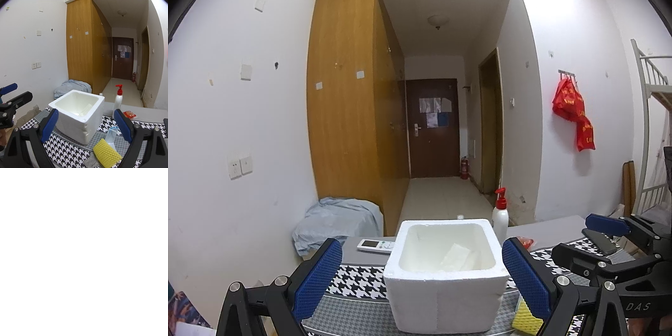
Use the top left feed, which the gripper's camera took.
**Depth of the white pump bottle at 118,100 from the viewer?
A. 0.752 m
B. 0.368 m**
B.

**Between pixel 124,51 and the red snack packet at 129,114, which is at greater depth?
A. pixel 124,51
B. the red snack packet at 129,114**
A.

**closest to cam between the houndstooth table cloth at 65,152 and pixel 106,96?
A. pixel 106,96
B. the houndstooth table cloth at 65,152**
B.

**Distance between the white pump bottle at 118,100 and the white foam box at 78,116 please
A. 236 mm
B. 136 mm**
A.

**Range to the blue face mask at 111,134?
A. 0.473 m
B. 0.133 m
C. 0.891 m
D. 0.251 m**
D.

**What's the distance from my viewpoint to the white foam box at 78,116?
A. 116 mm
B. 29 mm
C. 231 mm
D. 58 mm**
C.

